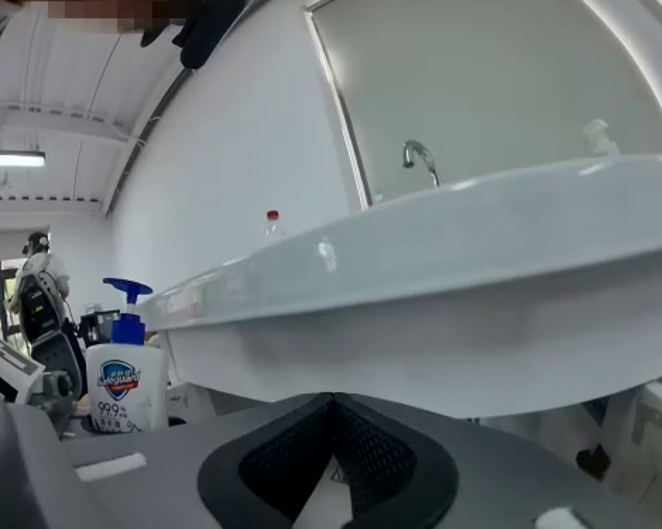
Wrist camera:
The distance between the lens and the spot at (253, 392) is 19.4 cm.
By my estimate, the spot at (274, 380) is 17.8 cm from the camera.
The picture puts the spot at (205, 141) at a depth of 106.6 cm.
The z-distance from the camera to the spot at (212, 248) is 100.6 cm.
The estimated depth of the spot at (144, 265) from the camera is 157.5 cm.
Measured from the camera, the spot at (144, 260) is 157.5 cm away.
